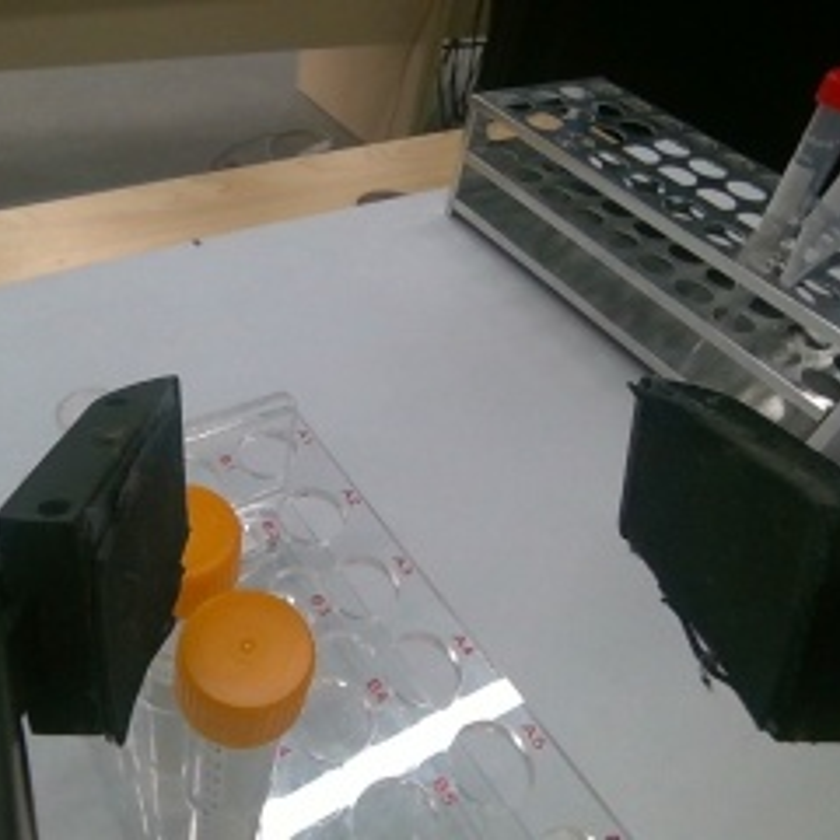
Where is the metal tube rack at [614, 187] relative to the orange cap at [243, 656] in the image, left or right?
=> right
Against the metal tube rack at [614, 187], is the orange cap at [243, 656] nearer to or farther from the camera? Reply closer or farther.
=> closer
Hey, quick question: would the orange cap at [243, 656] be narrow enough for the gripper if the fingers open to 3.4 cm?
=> yes
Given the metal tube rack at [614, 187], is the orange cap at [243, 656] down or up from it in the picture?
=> down
